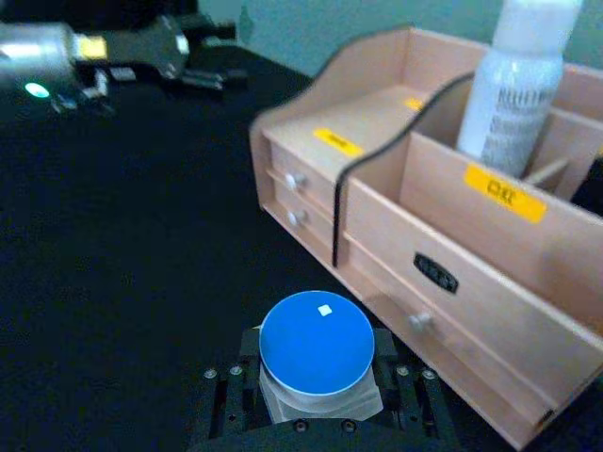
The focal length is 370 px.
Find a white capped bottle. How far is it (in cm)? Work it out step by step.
Position in the image: (524, 85)
Edges: (479, 63), (556, 91)
Size in the image = sqrt((556 - 479)^2 + (91 - 63)^2) = 82 px
Physical size ≈ 4.3 cm
Depth = focal length * physical size / size in the image = 370 * 4.3 / 82 = 19.4 cm
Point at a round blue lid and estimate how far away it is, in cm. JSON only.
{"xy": [317, 341], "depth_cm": 15.0}
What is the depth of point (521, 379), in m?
0.184
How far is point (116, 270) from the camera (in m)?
0.310
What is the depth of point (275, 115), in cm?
31.8
